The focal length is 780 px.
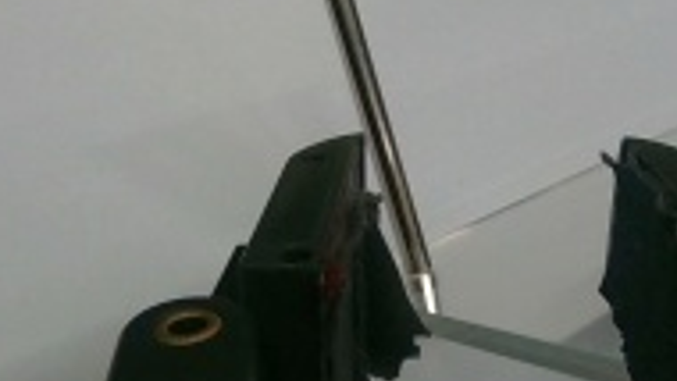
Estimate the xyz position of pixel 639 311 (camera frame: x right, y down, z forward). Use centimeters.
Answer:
(3.6, 1.5, 9.0)

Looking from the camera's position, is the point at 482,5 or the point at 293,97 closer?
the point at 293,97

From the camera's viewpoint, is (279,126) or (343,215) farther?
(279,126)

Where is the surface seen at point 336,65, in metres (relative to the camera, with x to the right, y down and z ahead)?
(0.000, -0.037, 0.232)

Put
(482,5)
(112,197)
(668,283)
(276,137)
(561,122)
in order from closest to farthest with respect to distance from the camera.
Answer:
(668,283) < (112,197) < (276,137) < (561,122) < (482,5)

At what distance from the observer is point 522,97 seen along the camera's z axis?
23.7cm

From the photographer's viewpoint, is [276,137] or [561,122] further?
[561,122]

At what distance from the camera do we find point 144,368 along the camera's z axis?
6.8cm

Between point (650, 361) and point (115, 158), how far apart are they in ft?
0.468

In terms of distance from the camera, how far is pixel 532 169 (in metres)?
0.216

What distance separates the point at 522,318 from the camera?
181 mm

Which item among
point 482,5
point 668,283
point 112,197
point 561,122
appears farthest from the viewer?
point 482,5

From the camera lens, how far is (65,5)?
9.03 inches

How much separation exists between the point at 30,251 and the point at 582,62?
180mm

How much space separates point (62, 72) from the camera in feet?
0.692

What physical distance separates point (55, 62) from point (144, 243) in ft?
0.215

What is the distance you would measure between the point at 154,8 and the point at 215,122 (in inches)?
1.97

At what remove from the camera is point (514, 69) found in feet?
0.809

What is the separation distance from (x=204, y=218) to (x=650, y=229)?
12.0 centimetres

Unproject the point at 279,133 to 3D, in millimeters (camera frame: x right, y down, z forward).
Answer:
(-15, -15, 209)

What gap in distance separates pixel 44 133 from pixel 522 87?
13.8 cm

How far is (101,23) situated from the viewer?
226mm

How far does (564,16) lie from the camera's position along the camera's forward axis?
0.900ft
